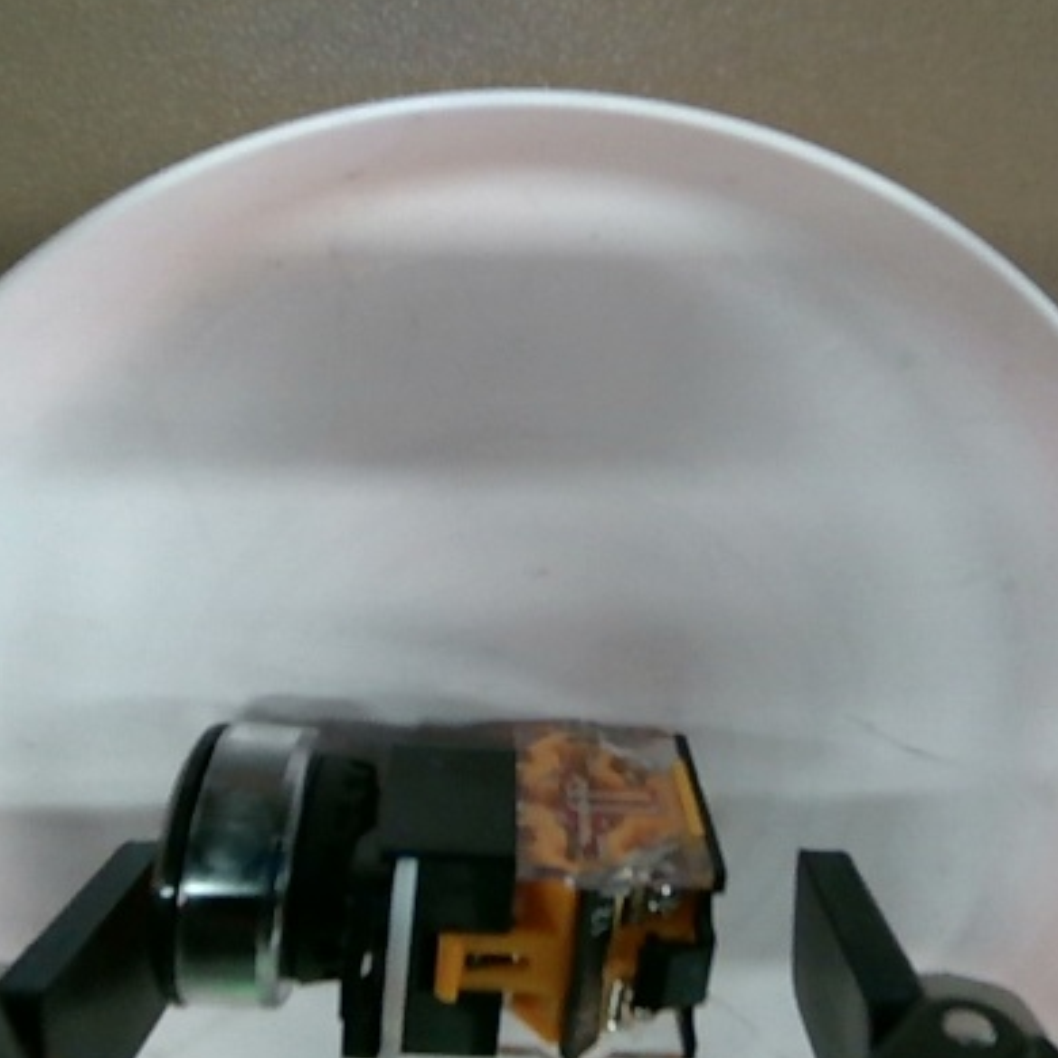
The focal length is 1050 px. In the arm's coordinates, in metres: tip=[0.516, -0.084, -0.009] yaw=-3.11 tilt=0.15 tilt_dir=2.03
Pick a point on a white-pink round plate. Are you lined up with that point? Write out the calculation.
White-pink round plate: pixel (503, 383)
Spot straight below the gripper: (496, 874)
Offset right in the image ≈ 0.003 m
Offset up in the image ≈ 0.078 m
Image right, in the arm's axes = (cos(yaw), sin(yaw)) = (cos(-3.11), sin(-3.11)) = (-1.000, -0.032)
Image up, in the arm's axes = (-sin(yaw), cos(yaw)) = (0.032, -1.000)
Move = offset right * image right + offset up * image up = 0.003 * (-1.000, -0.032) + 0.078 * (0.032, -1.000) = (-0.001, -0.078) m
Goal = tip + move = (0.516, -0.084) + (-0.001, -0.078) = (0.515, -0.162) m
Length of the move = sqrt((-0.001)^2 + (-0.078)^2) = 0.078 m
Lined up (within 0.02 m)? 0.078 >= 0.02, so no
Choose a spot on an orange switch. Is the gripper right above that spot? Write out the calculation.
Orange switch: pixel (481, 883)
Spot straight below the gripper: (496, 874)
Offset right in the image ≈ -0.001 m
Offset up in the image ≈ 0.025 m
Image right, in the arm's axes = (cos(yaw), sin(yaw)) = (cos(-3.11), sin(-3.11)) = (-1.000, -0.032)
Image up, in the arm's axes = (-sin(yaw), cos(yaw)) = (0.032, -1.000)
Move = offset right * image right + offset up * image up = -0.001 * (-1.000, -0.032) + 0.025 * (0.032, -1.000) = (0.002, -0.025) m
Goal = tip + move = (0.516, -0.084) + (0.002, -0.025) = (0.518, -0.109) m
Length of the move = sqrt(0.002^2 + (-0.025)^2) = 0.025 m
Lined up (within 0.02 m)? 0.025 >= 0.02, so no
